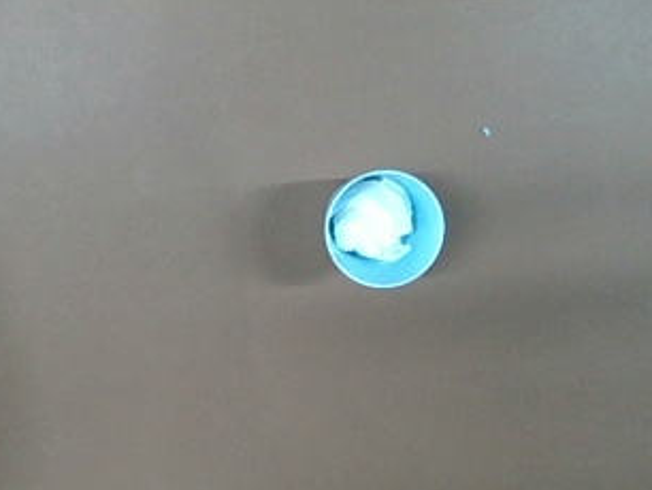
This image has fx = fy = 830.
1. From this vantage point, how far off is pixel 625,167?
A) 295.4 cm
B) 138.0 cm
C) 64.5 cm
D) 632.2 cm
C) 64.5 cm
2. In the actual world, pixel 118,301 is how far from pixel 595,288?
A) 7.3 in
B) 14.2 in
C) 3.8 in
B) 14.2 in
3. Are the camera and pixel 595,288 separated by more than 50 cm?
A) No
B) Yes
B) Yes
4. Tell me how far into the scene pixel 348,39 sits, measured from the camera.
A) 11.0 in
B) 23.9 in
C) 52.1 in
B) 23.9 in
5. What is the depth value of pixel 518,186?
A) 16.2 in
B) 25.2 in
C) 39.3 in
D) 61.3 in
B) 25.2 in
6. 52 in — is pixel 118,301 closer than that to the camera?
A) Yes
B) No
A) Yes
